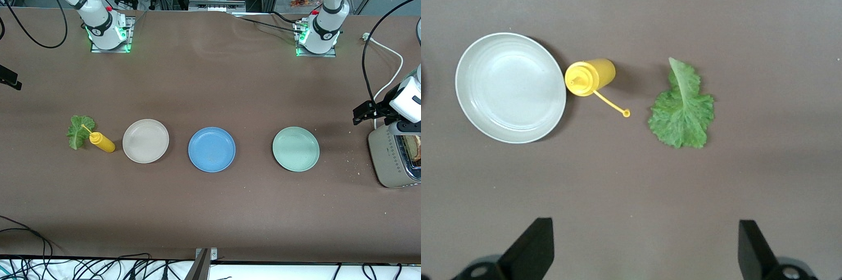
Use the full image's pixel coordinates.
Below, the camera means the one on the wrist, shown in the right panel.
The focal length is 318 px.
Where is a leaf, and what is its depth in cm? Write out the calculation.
Pixel: (682, 108)
Edge pixels: (670, 145), (697, 74)
Span in pixels = √((697 - 670)² + (145 - 74)²) = 76 px
True span ≈ 13.9 cm
Distance from the camera = focal length × true span / span in pixels = 318 × 13.9 / 76 = 58.2 cm
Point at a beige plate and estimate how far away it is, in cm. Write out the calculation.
Pixel: (511, 87)
Edge pixels: (510, 33), (510, 143)
Span in pixels = 143 - 33 = 110 px
True span ≈ 19.8 cm
Distance from the camera = focal length × true span / span in pixels = 318 × 19.8 / 110 = 57.2 cm
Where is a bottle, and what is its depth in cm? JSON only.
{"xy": [589, 75], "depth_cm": 42.3}
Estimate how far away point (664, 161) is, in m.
0.60
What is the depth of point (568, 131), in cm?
59.7
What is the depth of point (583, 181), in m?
0.62
